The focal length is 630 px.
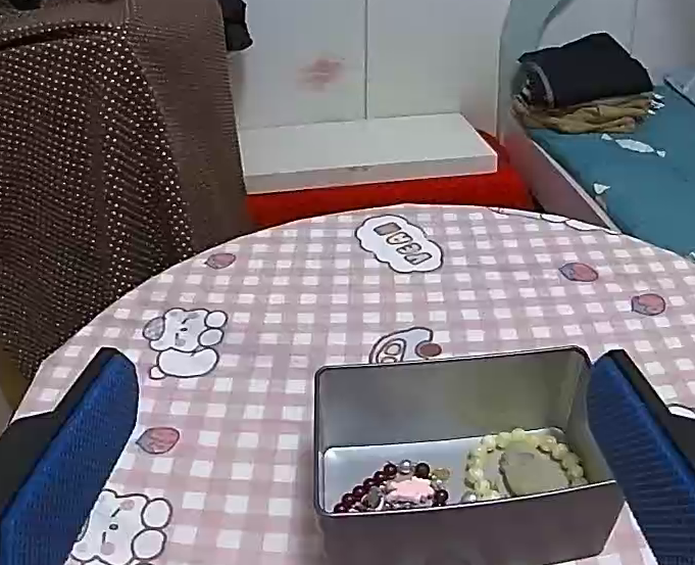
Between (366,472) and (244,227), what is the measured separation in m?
1.038

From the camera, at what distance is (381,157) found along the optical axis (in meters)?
1.467

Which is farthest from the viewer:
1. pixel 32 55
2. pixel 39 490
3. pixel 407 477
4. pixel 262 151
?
pixel 262 151

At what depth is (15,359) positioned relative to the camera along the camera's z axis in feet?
3.481

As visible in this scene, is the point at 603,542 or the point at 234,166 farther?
the point at 234,166

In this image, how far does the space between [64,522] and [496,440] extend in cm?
30.1

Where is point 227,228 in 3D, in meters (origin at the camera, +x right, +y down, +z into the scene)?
(-0.230, -0.101, 1.183)

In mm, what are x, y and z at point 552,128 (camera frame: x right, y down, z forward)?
(502, -367, 1439)

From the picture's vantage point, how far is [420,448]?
0.358 meters

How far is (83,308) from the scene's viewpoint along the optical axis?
97.3 centimetres

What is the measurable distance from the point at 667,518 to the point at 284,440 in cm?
30.6

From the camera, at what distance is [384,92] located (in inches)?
64.13

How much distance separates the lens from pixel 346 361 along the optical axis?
428mm

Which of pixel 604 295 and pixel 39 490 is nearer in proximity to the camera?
pixel 39 490

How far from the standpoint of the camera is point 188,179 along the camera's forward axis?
3.099 feet

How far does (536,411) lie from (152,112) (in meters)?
0.684

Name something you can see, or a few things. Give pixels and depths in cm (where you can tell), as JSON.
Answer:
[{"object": "metal tin", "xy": [463, 532], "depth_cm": 25.9}, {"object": "pale bead bracelet", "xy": [524, 463]}, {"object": "dark red bead bracelet", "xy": [386, 488]}]

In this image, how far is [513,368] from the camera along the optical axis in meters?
0.328
